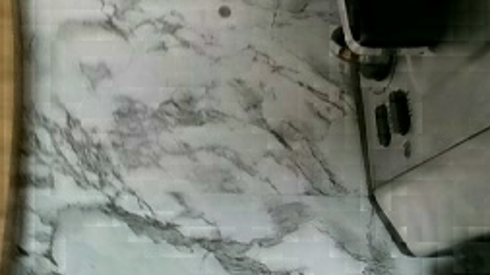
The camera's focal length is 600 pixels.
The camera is 248 mm above the counter.
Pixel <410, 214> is 46 mm above the counter.
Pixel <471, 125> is 101 mm above the counter.
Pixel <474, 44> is 112 mm above the counter.
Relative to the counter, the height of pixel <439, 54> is 92 mm.
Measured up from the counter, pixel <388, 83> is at 54 mm.
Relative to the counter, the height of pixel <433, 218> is 59 mm.
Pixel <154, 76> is 0 mm above the counter.
